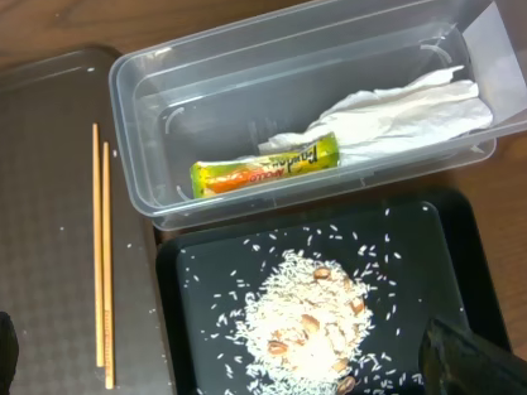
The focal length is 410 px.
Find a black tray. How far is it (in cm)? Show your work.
Position in the image: (439, 273)
Edge pixels: (171, 350), (495, 297)
Size in pixels = sqrt((495 - 171)**2 + (350 - 297)**2) = 328 px
Actual size ~ 28.2 cm
Distance = focal length * actual size / size in pixels = 410 * 28.2 / 328 = 35.2 cm
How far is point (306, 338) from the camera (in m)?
0.37
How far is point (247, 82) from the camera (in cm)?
40.3
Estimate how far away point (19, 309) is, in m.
0.41
